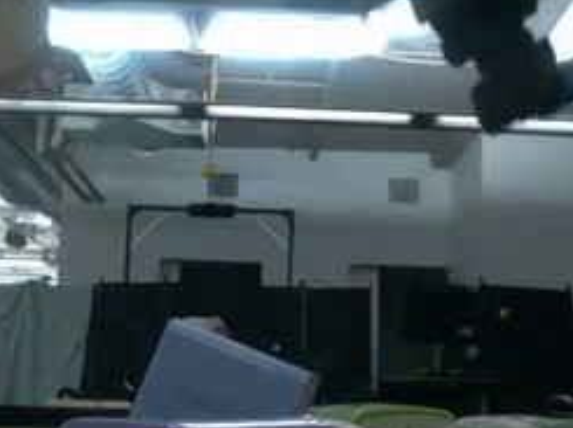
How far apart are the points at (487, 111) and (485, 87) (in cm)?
1.8
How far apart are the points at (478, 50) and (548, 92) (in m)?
0.07
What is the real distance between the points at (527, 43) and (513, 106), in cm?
4.1
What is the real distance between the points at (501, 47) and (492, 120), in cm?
5.7
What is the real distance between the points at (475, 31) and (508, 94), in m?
0.06
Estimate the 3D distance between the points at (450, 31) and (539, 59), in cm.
7.1
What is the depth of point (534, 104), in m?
0.48
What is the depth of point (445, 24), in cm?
51.0
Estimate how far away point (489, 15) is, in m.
0.50
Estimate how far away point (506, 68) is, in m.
0.48
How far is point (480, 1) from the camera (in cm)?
49.4
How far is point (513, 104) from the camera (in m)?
0.48
